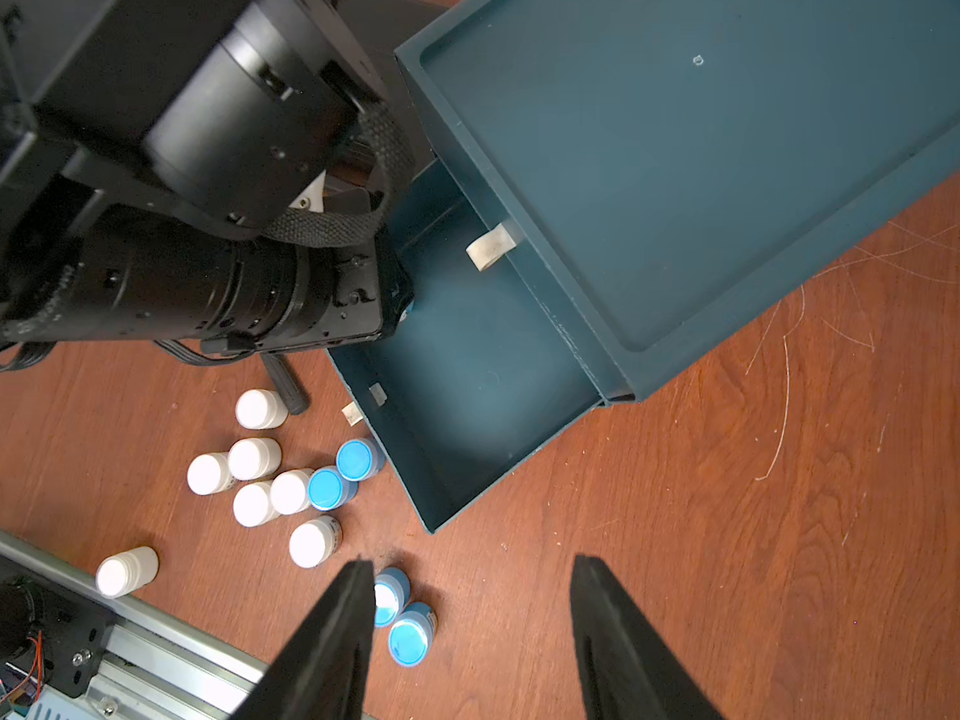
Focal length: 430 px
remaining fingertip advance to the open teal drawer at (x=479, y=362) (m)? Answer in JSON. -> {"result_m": 0.231}
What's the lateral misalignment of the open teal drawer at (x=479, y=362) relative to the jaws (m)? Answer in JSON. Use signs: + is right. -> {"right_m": -0.003}
